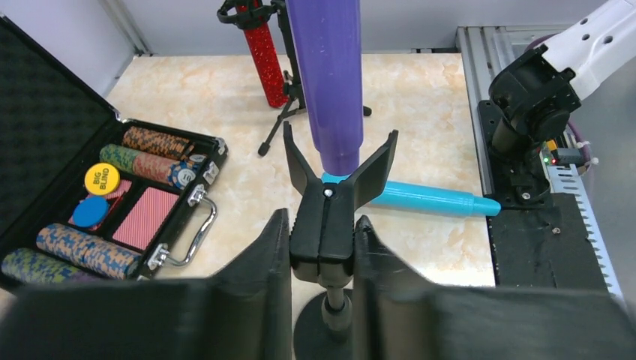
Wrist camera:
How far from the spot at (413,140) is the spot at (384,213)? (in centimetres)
13.9
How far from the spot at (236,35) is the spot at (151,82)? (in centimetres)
21.6
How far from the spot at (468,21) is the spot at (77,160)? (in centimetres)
75.5
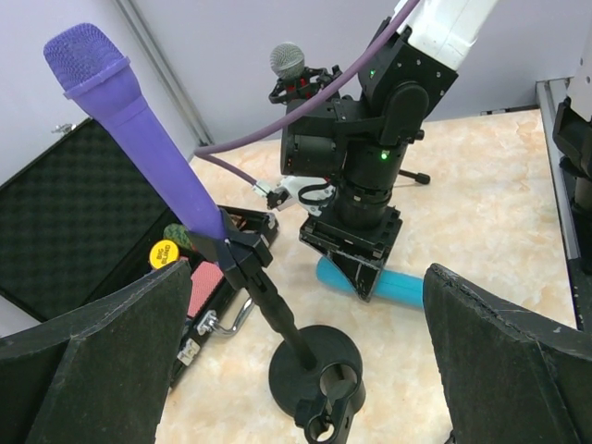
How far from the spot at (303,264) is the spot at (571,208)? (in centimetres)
35.2
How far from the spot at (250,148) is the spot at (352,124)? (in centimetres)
55.0
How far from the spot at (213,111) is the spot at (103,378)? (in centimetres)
92.9
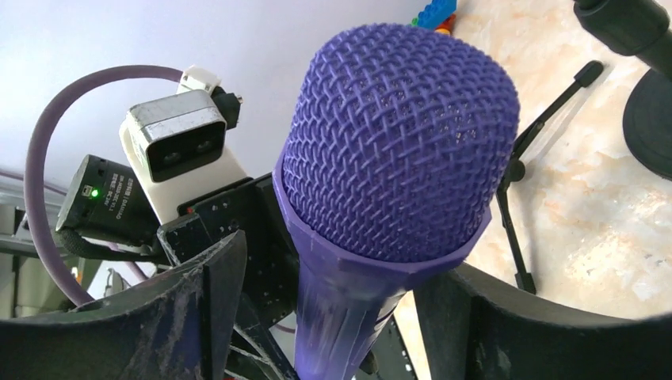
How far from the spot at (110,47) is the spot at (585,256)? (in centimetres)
75.9
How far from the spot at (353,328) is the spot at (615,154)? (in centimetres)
29.2
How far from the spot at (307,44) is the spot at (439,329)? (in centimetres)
65.4
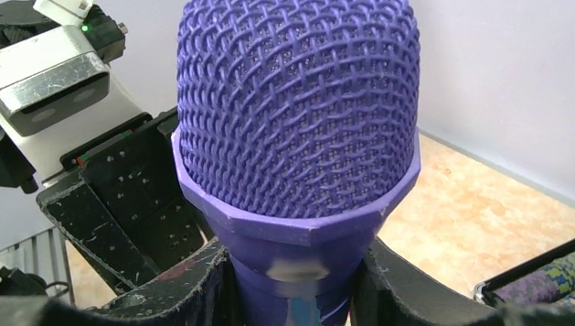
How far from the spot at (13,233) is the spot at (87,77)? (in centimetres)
76.1
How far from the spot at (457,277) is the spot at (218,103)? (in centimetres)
54.6
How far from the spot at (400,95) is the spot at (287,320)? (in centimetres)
6.4
